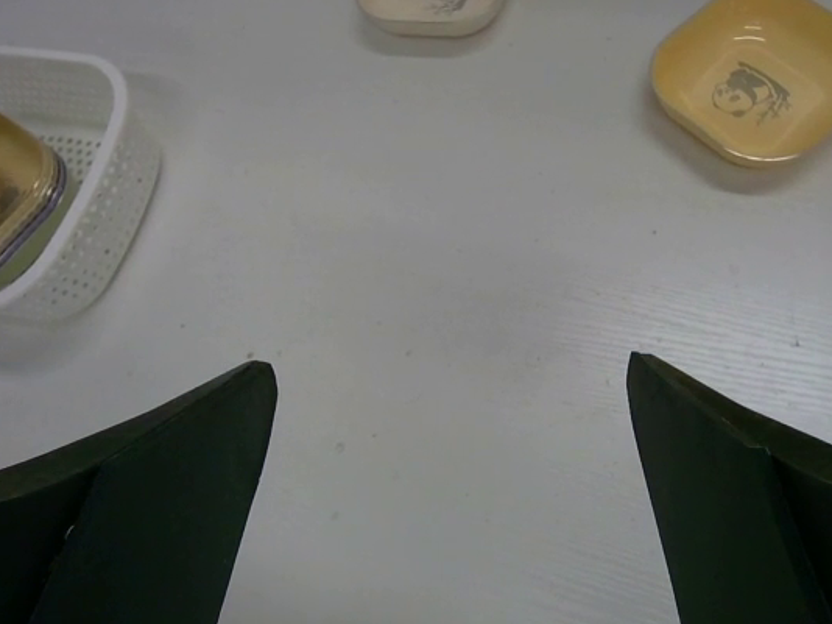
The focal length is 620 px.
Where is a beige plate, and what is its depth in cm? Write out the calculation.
Pixel: (765, 69)
Opposite edges: (694, 133), (830, 11)
Apparent span = sqrt((830 - 694)^2 + (133 - 11)^2) = 183 px
True span: about 14.1 cm
Distance = focal length * true span / apparent span = 620 * 14.1 / 183 = 47.8 cm
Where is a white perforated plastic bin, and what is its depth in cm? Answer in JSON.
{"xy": [69, 99], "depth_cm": 54.4}
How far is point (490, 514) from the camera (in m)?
0.402
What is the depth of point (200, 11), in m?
0.637
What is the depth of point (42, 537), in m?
0.069
